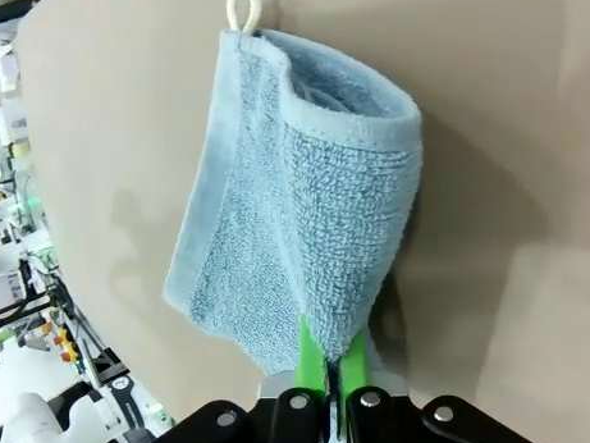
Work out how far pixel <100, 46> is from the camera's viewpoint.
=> Roughly 16.2 inches from the viewpoint.
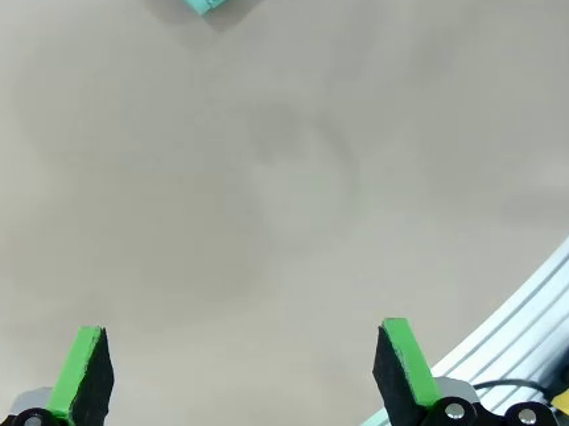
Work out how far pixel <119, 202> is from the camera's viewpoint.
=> Roughly 11.6 inches from the viewpoint.
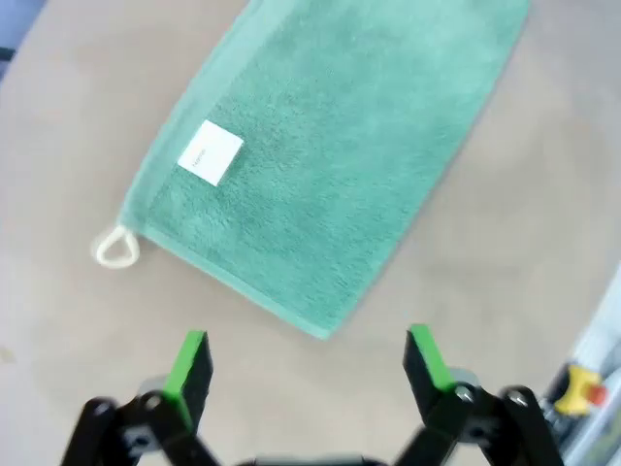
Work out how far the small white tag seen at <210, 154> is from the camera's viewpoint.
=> Roughly 8.3 inches from the viewpoint.
